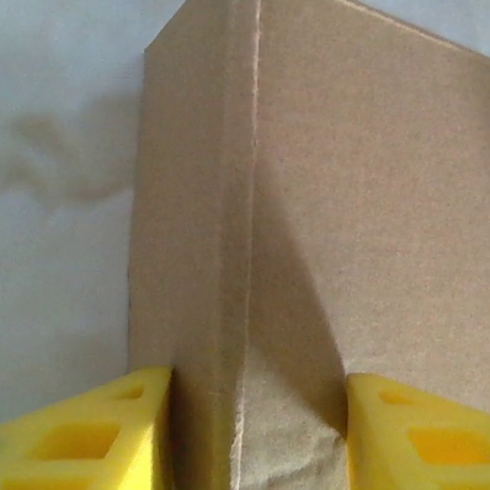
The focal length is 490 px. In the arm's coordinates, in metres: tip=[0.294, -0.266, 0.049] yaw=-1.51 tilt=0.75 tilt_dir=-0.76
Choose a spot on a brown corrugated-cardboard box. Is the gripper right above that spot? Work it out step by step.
Brown corrugated-cardboard box: at (367, 197)
Spot straight below the gripper: (263, 397)
Gap right in the image: about 0.016 m
Gap up in the image: about 0.039 m
Image right, in the arm's axes = (cos(yaw), sin(yaw)) = (cos(-1.51), sin(-1.51)) = (0.061, -0.998)
Image up, in the arm's axes = (-sin(yaw), cos(yaw)) = (0.998, 0.061)
Move = gap right * image right + gap up * image up = 0.016 * (0.061, -0.998) + 0.039 * (0.998, 0.061) = (0.040, -0.014) m
New position = tip + move = (0.294, -0.266) + (0.040, -0.014) = (0.334, -0.280) m
Distance to move = sqrt(0.040^2 + (-0.014)^2) = 0.042 m
Lined up (within 0.02 m)? 0.042 >= 0.02, so no
